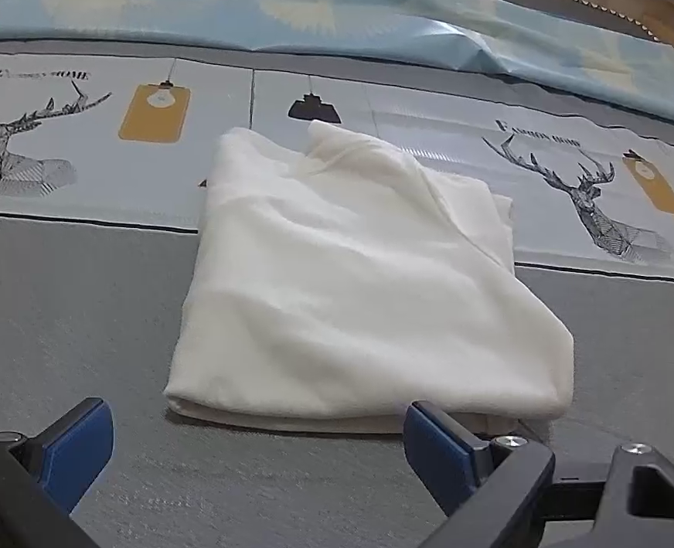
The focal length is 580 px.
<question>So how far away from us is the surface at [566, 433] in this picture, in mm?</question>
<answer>approximately 360 mm</answer>
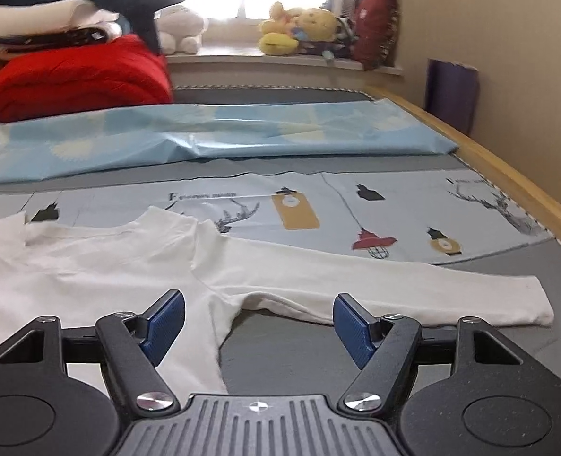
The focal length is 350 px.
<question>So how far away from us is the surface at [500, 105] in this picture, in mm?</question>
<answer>approximately 1108 mm</answer>
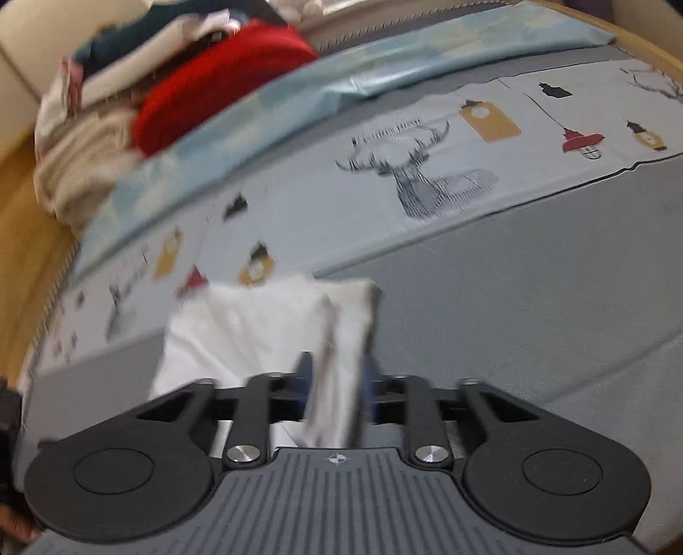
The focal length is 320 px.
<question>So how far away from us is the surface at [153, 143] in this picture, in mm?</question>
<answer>approximately 754 mm</answer>
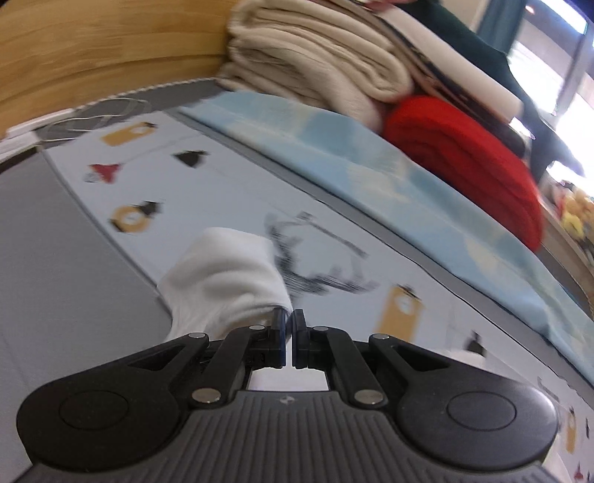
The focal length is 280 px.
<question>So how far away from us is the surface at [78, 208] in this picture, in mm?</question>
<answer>approximately 335 mm</answer>
